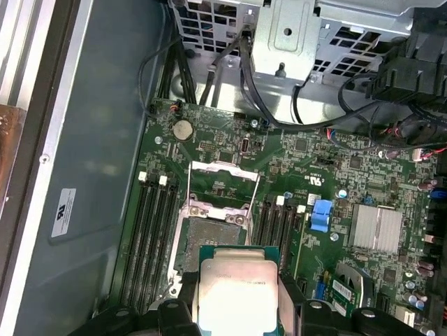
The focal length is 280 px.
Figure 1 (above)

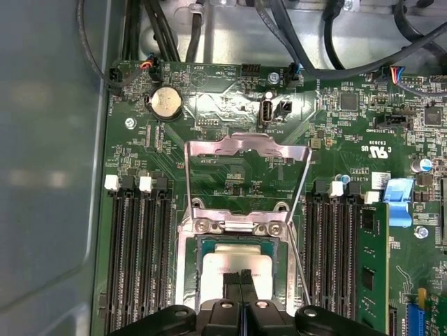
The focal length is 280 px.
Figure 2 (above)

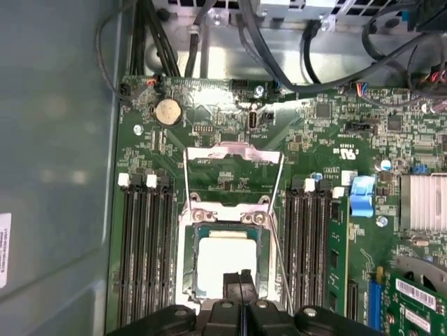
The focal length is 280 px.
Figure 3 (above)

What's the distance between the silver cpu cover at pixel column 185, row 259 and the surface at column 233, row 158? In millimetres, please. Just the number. 85
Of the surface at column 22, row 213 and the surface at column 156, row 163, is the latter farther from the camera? yes
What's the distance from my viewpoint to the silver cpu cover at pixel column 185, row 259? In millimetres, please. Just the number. 211
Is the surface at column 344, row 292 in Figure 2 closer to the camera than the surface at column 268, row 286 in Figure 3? yes
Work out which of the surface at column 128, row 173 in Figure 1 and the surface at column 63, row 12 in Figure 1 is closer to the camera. surface at column 63, row 12 in Figure 1
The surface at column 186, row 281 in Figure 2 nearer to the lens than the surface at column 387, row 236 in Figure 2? no
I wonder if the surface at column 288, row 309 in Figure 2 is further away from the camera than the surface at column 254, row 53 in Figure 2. no
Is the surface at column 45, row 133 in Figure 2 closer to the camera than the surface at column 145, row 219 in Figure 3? yes
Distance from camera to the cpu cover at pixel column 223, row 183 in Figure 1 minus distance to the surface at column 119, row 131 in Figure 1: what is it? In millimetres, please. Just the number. 55
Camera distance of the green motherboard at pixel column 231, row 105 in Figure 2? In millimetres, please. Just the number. 186
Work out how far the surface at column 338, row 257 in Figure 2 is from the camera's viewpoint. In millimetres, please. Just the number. 175
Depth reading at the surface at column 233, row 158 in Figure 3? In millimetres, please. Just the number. 212
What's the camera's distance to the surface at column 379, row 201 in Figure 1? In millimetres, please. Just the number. 281
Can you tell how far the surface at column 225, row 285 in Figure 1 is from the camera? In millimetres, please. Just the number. 149
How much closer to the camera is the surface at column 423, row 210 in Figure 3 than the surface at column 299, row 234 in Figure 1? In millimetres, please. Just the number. 74
